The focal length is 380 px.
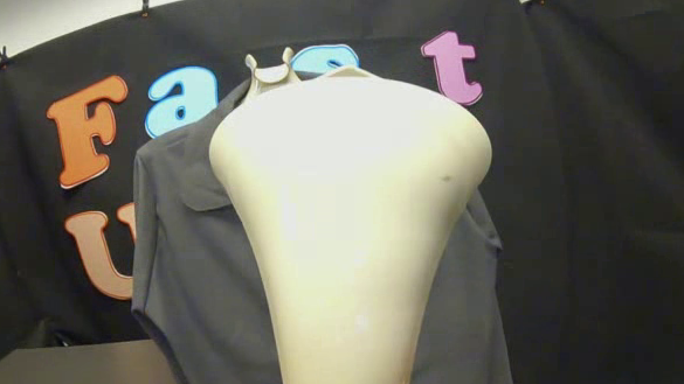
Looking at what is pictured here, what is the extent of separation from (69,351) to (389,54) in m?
1.255

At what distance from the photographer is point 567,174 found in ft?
3.637

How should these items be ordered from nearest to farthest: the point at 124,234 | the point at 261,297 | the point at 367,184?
the point at 367,184
the point at 261,297
the point at 124,234

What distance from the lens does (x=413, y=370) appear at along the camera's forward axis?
0.429m

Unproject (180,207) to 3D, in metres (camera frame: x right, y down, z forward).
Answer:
(-0.194, 0.016, 0.433)

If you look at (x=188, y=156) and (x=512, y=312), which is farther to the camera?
(x=512, y=312)

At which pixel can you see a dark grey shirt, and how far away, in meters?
(194, 277), 0.422 meters

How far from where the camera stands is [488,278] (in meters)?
0.427

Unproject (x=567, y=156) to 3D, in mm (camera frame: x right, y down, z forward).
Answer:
(732, -158, 1100)

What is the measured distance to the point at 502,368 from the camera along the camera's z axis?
44.5 centimetres

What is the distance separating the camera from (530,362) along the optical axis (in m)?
1.089

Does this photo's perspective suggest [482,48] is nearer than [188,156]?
No

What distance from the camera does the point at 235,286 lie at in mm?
426

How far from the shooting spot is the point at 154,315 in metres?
0.387

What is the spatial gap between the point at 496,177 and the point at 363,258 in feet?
3.732

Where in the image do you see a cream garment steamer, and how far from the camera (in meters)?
(349,277), 0.095 meters

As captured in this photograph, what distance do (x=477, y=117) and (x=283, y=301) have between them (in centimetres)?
117.9

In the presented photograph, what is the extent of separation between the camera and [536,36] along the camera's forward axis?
1.159 metres

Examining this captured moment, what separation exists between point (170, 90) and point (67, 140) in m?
0.407
